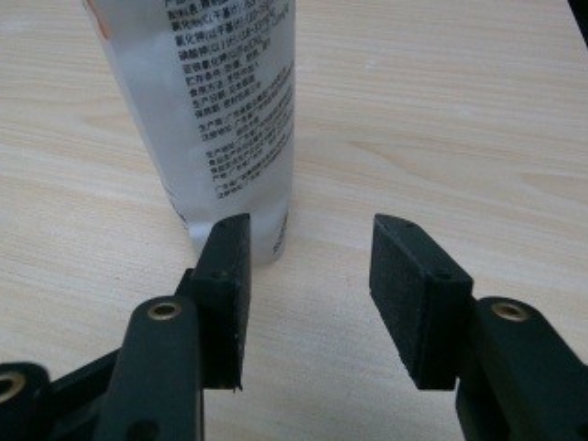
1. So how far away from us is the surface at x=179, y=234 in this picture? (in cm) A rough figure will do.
18 cm.
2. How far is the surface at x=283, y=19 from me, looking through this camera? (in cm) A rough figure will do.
11 cm.
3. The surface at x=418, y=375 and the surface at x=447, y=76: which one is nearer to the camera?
The surface at x=418, y=375.
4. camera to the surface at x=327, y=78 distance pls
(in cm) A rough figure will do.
26 cm.
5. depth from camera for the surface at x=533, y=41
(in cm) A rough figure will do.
29 cm.
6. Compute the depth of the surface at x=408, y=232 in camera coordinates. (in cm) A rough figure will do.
9 cm.
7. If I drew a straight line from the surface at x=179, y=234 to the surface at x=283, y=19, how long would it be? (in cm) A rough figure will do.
11 cm.
